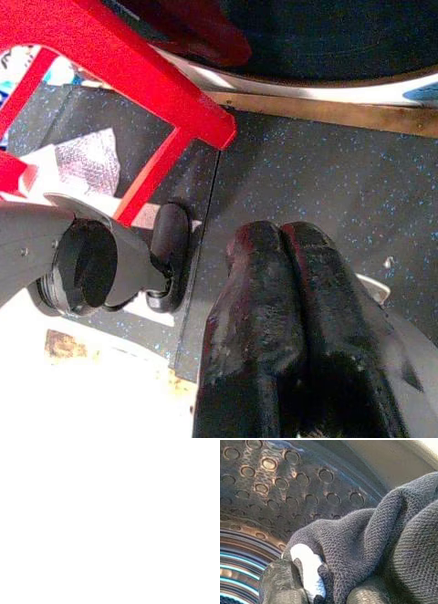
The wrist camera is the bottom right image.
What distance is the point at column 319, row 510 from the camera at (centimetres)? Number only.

43.5

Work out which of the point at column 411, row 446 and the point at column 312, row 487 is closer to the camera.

point at column 411, row 446

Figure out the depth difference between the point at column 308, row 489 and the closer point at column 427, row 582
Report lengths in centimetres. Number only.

33.4

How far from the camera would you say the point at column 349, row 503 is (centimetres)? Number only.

36.8

